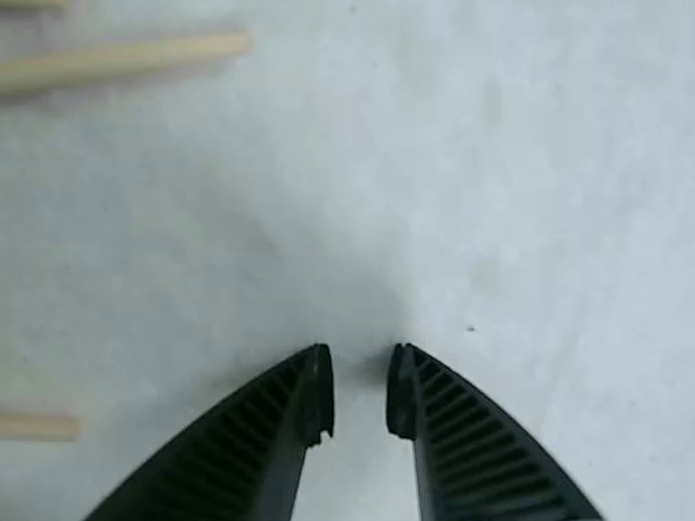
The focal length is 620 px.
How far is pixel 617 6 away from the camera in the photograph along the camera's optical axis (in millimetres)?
144

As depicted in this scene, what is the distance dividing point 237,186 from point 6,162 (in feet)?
0.155

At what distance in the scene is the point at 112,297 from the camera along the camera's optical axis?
5.56 inches

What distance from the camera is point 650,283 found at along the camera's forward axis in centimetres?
15.8

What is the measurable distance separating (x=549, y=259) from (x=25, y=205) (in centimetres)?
12.2

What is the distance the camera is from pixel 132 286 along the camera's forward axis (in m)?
0.141

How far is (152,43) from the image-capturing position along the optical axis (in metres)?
0.129

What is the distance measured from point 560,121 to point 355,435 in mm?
96

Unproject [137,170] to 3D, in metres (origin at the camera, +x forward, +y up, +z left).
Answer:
(0.137, 0.020, 0.046)

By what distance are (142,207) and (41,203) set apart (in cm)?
2.1

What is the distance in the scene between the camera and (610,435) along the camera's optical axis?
168 millimetres

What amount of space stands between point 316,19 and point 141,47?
0.121 ft

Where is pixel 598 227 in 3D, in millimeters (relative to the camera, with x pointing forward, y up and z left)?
(155, 8, -64)

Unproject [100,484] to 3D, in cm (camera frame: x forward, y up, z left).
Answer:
(15.0, -5.4, 5.9)

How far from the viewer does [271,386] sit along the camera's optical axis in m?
0.118

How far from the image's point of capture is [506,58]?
0.143 metres

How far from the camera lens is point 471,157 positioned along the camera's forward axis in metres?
0.147
